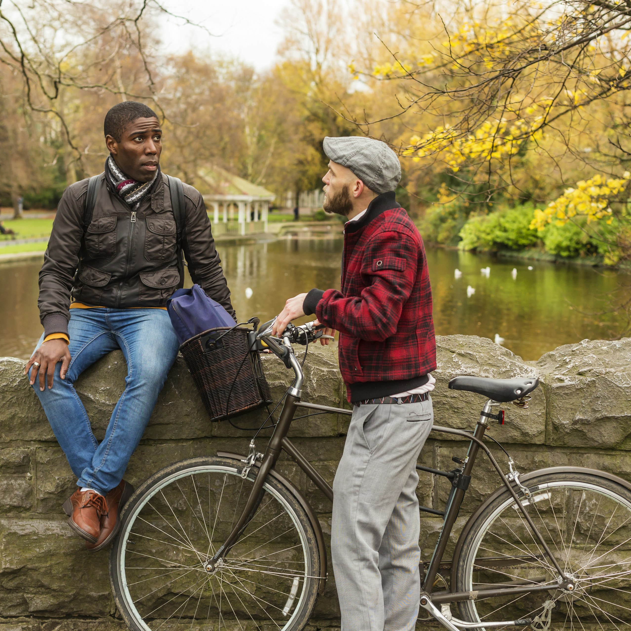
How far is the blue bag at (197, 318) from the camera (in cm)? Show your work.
Endpoints: (178, 340), (235, 320)
Actual size: about 21.8 cm
Apparent size = sqrt((235 - 178)^2 + (340 - 320)^2) = 60 px
Focal length: about 790 px
Depth = focal length * actual size / apparent size = 790 * 21.8 / 60 = 287.0 cm
